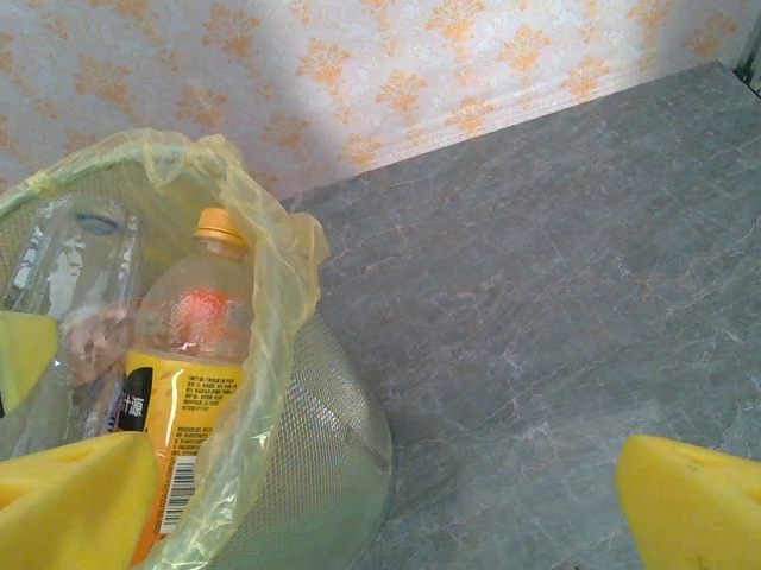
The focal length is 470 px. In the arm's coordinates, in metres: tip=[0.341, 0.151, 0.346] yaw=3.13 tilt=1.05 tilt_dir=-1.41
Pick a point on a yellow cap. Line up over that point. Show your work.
Yellow cap: at (215, 222)
Spot straight below the gripper: (510, 547)
Offset right in the image: about -0.115 m
Offset up in the image: about 0.140 m
Image right, in the arm's axes = (cos(yaw), sin(yaw)) = (cos(3.13), sin(3.13)) = (-1.000, 0.012)
Image up, in the arm's axes = (-sin(yaw), cos(yaw)) = (-0.012, -1.000)
Move = offset right * image right + offset up * image up = -0.115 * (-1.000, 0.012) + 0.140 * (-0.012, -1.000) = (0.113, -0.141) m
New position = tip + move = (0.341, 0.151) + (0.113, -0.141) = (0.454, 0.010) m
Length of the move = sqrt(0.113^2 + (-0.141)^2) = 0.181 m
Lined up before moving (within 0.02 m)? 0.181 >= 0.02, so no
